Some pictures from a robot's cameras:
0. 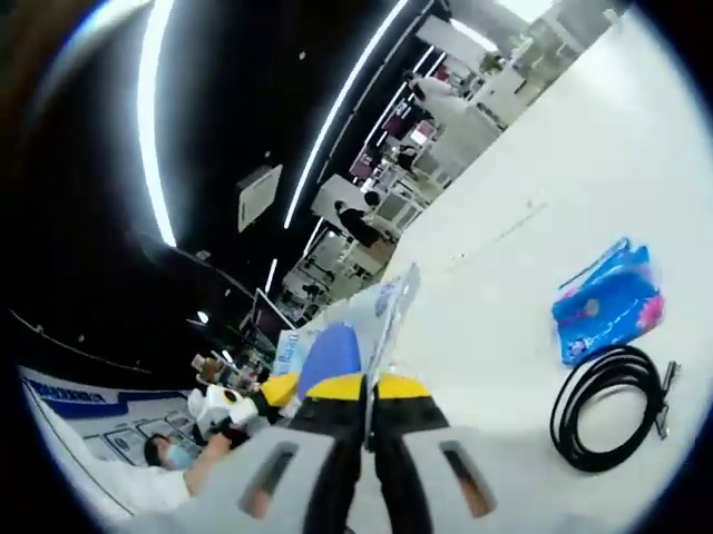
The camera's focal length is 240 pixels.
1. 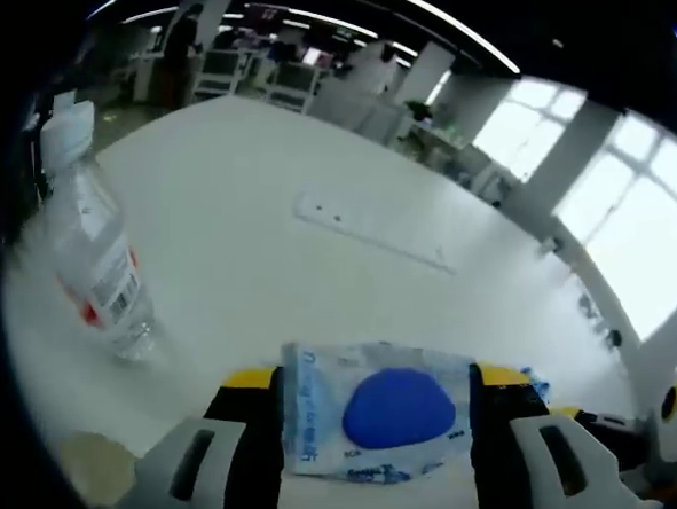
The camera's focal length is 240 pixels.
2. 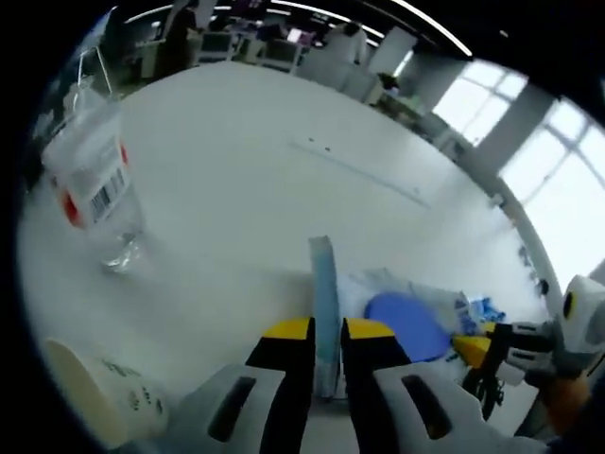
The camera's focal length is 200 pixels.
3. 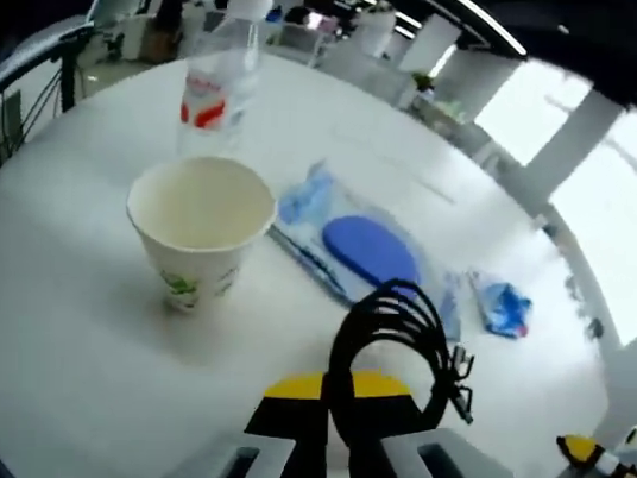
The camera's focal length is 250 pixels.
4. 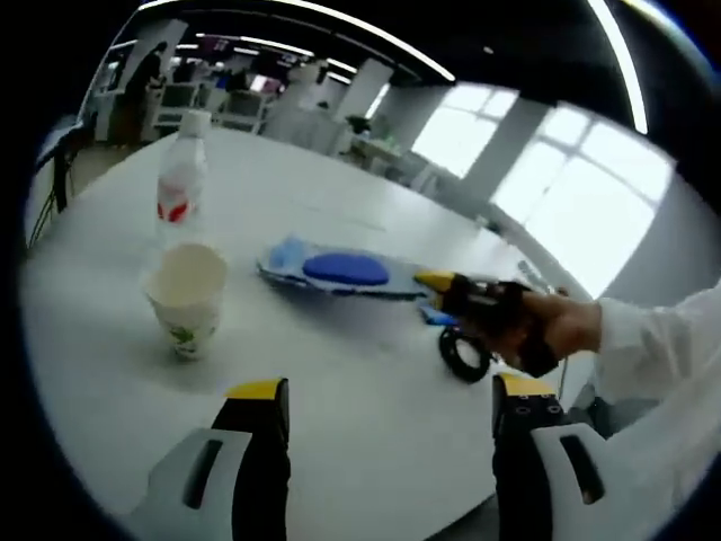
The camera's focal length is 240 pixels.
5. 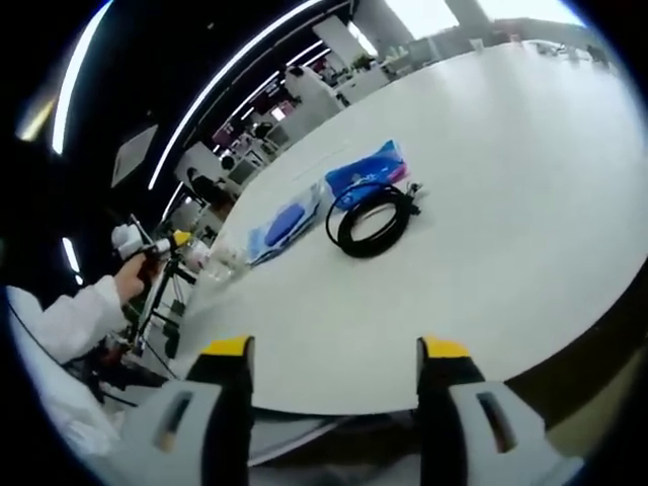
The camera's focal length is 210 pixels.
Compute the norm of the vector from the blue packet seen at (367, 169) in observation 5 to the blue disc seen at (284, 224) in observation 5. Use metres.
0.19
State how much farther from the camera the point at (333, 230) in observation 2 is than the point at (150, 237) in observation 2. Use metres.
0.09
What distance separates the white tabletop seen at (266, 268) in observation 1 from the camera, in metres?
0.26
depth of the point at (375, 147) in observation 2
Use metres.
0.42
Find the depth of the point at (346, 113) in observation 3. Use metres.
0.54
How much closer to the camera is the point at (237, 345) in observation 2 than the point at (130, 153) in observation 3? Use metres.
0.10
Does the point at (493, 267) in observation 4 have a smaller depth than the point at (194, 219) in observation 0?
yes
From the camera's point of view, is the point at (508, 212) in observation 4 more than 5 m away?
no
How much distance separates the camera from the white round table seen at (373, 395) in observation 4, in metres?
0.23
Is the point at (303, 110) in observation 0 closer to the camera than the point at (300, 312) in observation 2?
no
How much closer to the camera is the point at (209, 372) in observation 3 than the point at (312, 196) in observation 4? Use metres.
0.41
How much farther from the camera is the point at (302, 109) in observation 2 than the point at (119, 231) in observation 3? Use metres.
0.24
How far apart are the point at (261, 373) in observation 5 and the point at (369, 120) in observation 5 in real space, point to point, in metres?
0.67
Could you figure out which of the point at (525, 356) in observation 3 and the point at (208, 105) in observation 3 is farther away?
point at (525, 356) in observation 3
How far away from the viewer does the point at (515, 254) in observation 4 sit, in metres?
1.49
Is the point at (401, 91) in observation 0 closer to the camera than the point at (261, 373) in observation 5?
no
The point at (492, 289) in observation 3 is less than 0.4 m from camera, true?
yes
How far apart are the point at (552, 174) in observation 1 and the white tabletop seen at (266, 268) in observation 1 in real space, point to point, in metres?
3.17
